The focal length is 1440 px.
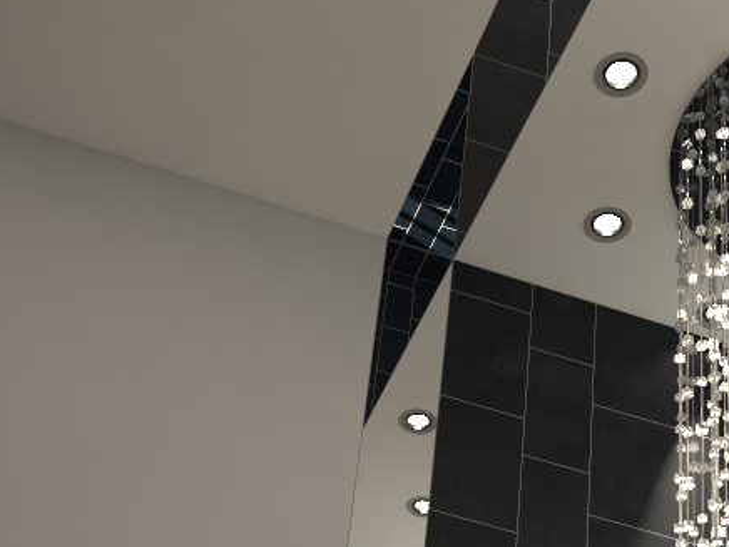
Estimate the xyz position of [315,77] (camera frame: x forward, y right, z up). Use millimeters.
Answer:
(5819, -188, 693)

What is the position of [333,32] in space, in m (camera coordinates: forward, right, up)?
(5.67, -0.12, 0.83)

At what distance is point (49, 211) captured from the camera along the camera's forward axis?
588 centimetres

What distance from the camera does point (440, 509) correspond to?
5.53 m

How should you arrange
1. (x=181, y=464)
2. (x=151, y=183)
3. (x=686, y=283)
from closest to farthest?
1. (x=181, y=464)
2. (x=686, y=283)
3. (x=151, y=183)

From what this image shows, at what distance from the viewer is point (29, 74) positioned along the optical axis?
5.94 meters

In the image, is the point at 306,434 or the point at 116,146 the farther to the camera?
the point at 116,146

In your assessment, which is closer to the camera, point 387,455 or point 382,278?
point 387,455

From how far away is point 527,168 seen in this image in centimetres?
602

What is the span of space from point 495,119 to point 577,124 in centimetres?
31

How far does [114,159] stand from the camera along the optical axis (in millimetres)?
6161

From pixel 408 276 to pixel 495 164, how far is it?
22.8 inches

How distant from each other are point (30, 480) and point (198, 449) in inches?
25.3

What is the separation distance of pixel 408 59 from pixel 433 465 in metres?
1.47

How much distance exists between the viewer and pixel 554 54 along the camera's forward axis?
5645mm

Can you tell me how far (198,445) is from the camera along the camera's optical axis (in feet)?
17.6

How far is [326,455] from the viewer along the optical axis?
5528 millimetres

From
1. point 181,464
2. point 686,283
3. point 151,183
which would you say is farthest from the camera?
point 151,183

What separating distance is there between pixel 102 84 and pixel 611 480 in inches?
98.8

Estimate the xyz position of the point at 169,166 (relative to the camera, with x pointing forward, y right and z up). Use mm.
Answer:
(6194, -791, 412)

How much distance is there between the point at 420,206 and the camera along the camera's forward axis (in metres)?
6.21

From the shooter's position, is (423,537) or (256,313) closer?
(423,537)

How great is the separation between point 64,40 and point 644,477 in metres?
2.80
